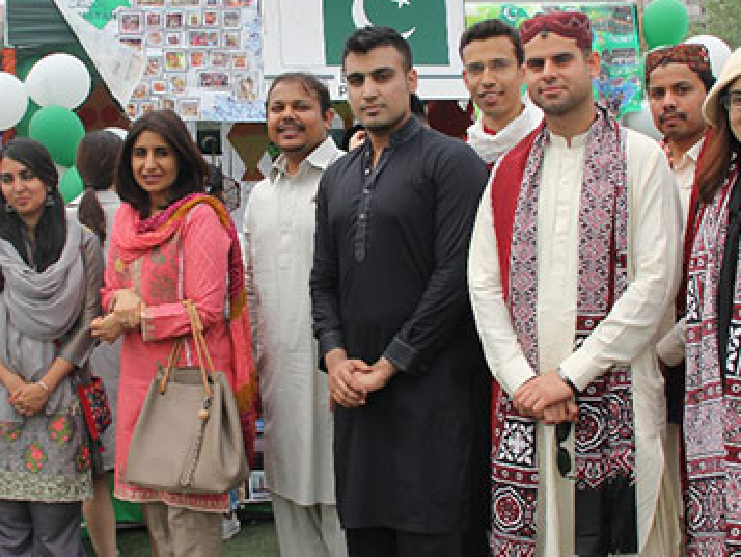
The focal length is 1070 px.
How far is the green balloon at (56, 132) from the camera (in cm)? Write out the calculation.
Edge pixels: (59, 106), (59, 165)
True size: about 29.8 cm
Apparent size = 165 - 106 = 59 px
Distance from the camera = focal length * true size / apparent size = 1070 * 29.8 / 59 = 540.4 cm
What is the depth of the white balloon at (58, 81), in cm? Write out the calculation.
Edge pixels: (24, 81), (92, 81)
True size: about 35.1 cm
Apparent size = 92 - 24 = 68 px
Distance from the camera = focal length * true size / apparent size = 1070 * 35.1 / 68 = 552.3 cm
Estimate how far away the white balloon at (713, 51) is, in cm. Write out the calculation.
Edge pixels: (688, 38), (720, 76)
True size: about 21.9 cm
Apparent size = sqrt((720 - 688)^2 + (76 - 38)^2) = 50 px
Distance from the camera = focal length * true size / apparent size = 1070 * 21.9 / 50 = 468.7 cm
